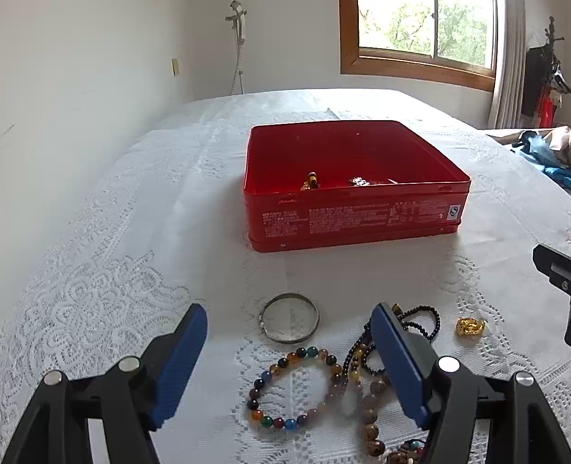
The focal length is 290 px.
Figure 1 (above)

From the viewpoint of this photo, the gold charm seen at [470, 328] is 19.0 cm away.
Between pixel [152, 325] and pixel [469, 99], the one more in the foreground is pixel [152, 325].
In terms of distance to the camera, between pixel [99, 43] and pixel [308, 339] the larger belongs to pixel [99, 43].
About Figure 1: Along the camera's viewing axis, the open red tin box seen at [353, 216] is 27.3 cm out.
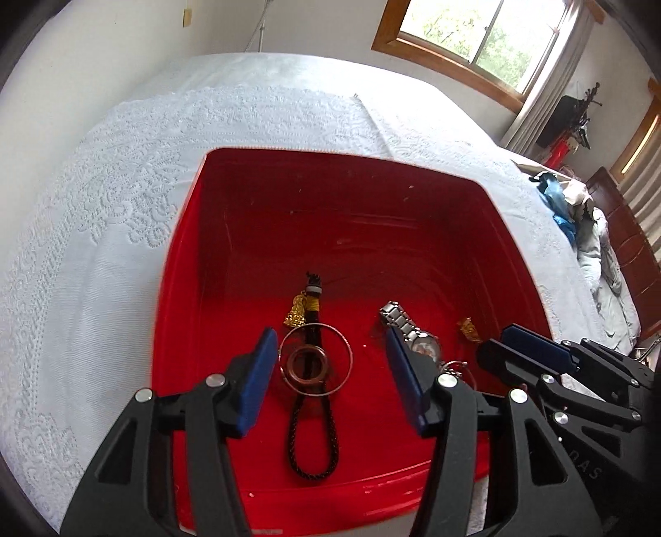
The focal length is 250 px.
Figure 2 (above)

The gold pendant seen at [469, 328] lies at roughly 19.8 cm from the camera.
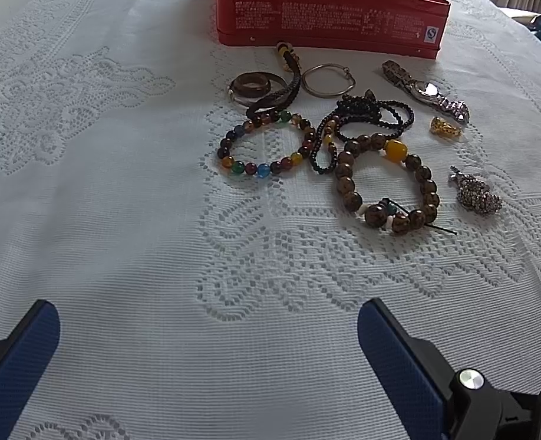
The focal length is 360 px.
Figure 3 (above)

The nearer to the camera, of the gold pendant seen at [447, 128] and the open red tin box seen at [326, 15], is the gold pendant.
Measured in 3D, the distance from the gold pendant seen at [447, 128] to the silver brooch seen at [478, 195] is 7.3 cm.
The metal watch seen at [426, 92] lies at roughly 29.2 cm from the camera.
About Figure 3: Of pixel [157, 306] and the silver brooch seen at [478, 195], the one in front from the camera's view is pixel [157, 306].
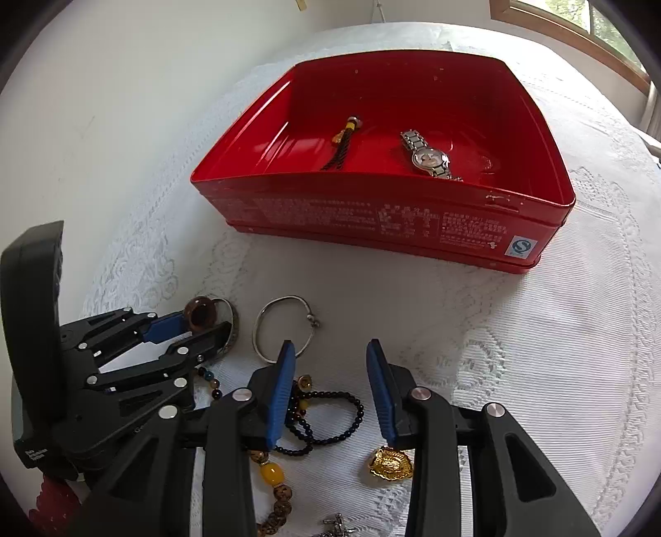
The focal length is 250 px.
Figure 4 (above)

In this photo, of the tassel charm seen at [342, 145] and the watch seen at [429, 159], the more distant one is the tassel charm.
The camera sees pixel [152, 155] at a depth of 42.0 cm.
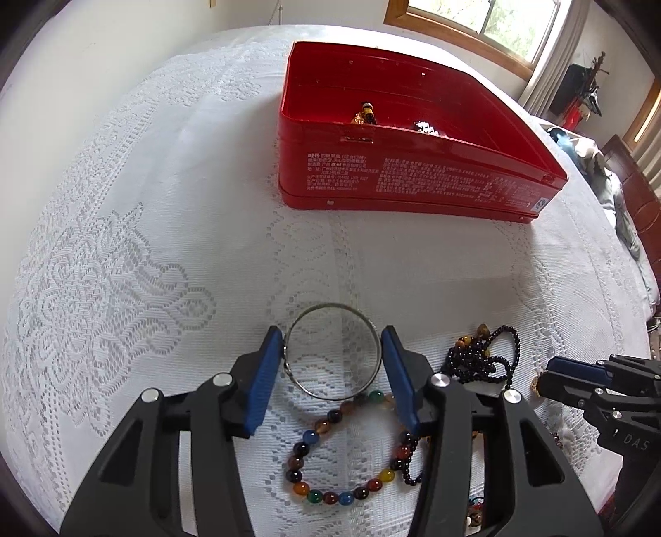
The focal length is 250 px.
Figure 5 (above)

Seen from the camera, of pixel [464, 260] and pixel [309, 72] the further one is pixel [309, 72].
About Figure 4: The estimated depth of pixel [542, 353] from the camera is 10.5 cm.
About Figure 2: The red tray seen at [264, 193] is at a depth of 19.3 cm.
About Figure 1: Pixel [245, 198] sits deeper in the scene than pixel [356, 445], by 12.3 cm.
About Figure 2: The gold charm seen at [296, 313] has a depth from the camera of 17.4 cm.
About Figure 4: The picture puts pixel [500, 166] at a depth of 16.4 cm.
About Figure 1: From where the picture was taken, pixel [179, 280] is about 26.8 cm away.
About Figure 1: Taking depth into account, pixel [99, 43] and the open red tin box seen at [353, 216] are 79.0 cm apart.
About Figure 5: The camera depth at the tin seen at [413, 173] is 14.4 cm.
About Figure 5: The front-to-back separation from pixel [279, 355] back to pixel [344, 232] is 5.0 cm.
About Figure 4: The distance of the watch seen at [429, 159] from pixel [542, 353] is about 16.3 cm.
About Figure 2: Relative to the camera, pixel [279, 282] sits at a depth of 18.8 cm.
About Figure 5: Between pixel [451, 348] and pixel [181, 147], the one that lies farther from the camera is pixel [181, 147].
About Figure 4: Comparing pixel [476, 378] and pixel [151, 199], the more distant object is pixel [151, 199].
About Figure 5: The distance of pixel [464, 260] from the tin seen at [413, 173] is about 7.1 cm.
